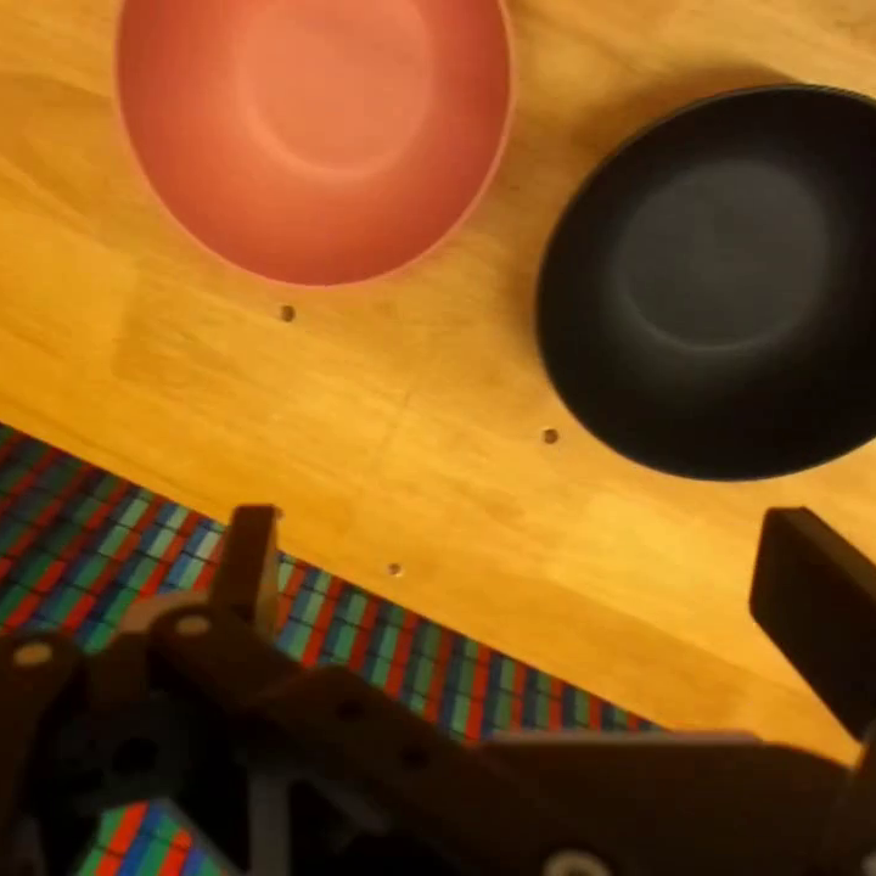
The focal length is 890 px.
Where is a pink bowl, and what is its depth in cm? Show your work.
Location: (314, 107)
Edge pixels: (132, 142), (504, 142)
Apparent size = 504 − 132 = 372 px
Real size ≈ 16.5 cm
Depth = focal length × real size ÷ apparent size = 890 × 16.5 ÷ 372 = 39.5 cm
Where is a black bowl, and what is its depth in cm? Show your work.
Location: (763, 275)
Edge pixels: (733, 93), (787, 472)
Apparent size = √((787 − 733)² + (472 − 93)²) = 383 px
Real size ≈ 17.2 cm
Depth = focal length × real size ÷ apparent size = 890 × 17.2 ÷ 383 = 40.0 cm
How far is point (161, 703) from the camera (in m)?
0.112
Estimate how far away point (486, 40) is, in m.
0.372
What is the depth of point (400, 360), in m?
0.492
